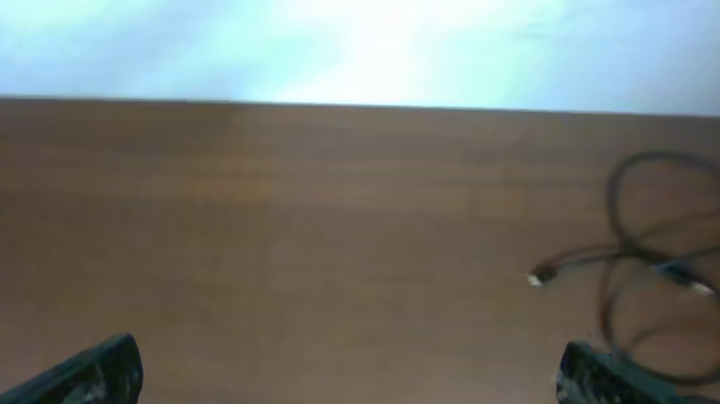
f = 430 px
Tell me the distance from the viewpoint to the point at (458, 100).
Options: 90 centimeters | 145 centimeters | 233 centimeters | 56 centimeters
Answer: 56 centimeters
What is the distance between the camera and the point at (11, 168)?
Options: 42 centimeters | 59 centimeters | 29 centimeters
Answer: 59 centimeters
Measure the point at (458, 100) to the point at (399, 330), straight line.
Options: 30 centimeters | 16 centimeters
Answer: 30 centimeters
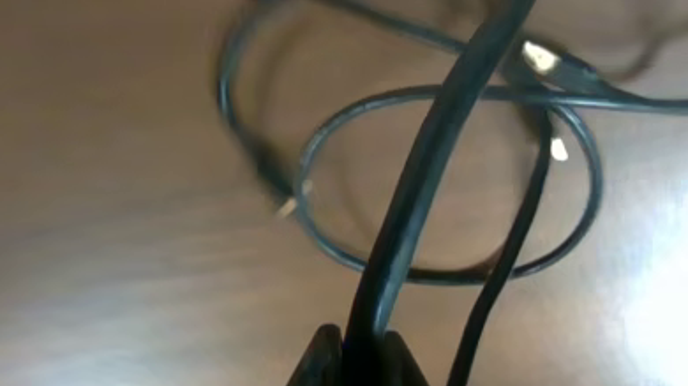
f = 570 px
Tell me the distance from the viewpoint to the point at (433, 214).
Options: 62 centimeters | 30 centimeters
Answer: 30 centimeters
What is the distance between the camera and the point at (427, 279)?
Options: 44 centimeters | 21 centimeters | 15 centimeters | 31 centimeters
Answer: 31 centimeters
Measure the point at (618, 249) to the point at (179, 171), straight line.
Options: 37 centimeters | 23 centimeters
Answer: 23 centimeters
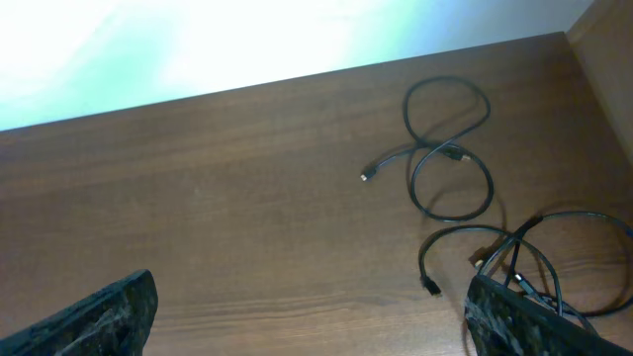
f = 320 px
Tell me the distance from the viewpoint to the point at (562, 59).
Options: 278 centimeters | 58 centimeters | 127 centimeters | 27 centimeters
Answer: 58 centimeters
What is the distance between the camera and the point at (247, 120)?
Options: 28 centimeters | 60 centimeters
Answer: 60 centimeters
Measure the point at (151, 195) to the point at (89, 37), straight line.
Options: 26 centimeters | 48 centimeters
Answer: 26 centimeters
